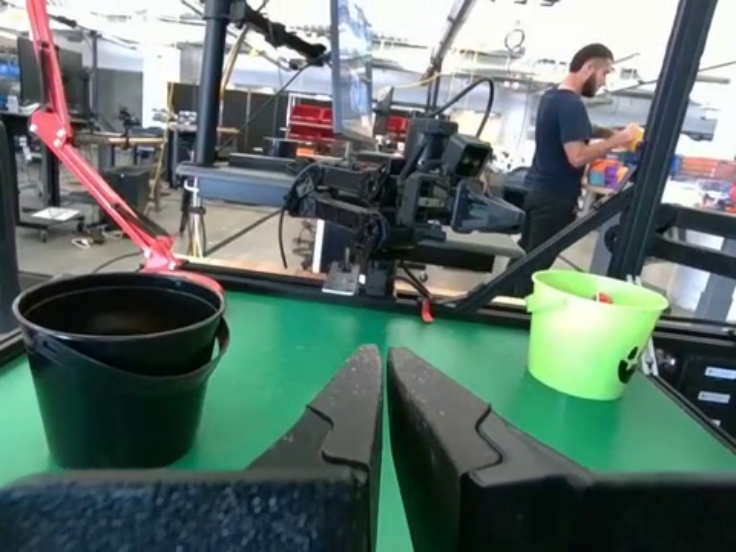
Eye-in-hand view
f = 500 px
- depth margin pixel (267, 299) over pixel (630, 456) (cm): 29.4
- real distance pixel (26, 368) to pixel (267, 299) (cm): 34.9
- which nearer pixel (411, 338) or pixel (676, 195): pixel (411, 338)
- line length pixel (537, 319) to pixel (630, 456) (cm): 18.1
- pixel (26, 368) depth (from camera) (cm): 46.4
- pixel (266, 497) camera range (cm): 3.5
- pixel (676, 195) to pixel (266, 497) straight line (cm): 247.7
